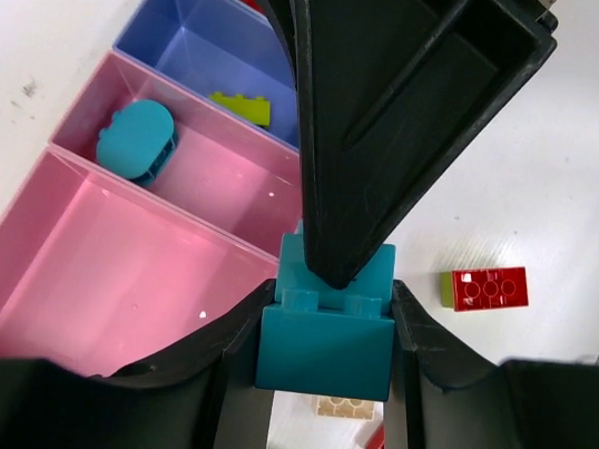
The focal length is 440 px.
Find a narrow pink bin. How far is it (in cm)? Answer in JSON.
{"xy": [101, 274], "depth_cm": 33.1}
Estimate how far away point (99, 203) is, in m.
0.336
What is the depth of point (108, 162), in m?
0.309
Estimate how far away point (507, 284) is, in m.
0.347
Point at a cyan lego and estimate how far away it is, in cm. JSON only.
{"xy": [326, 338], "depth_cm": 10.4}
